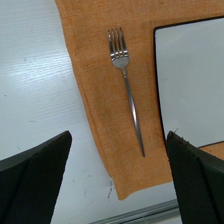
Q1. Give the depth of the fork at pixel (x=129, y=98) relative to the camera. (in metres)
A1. 0.294

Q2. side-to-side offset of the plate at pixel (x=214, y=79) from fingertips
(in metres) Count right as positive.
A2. 0.154

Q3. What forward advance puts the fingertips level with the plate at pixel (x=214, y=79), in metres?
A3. 0.157

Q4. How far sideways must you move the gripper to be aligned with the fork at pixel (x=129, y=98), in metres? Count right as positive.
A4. 0.013

